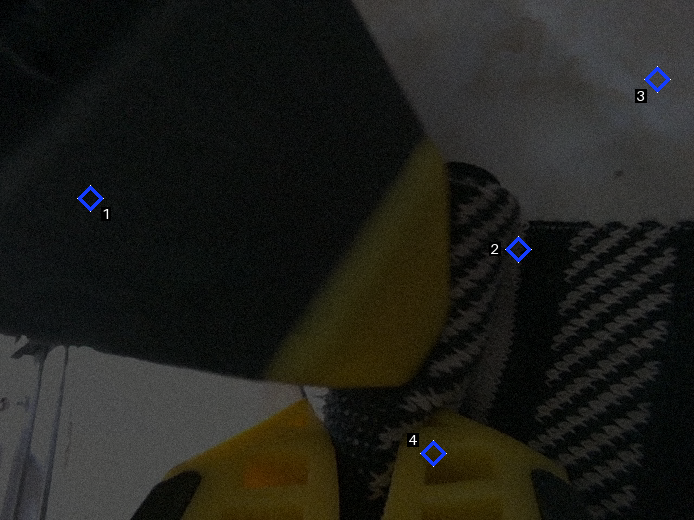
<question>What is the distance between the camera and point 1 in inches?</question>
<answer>roughly 1.5 inches</answer>
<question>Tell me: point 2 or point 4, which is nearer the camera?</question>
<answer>point 4</answer>
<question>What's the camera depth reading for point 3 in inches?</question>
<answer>roughly 4.2 inches</answer>
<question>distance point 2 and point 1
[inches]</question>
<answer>roughly 3.5 inches</answer>
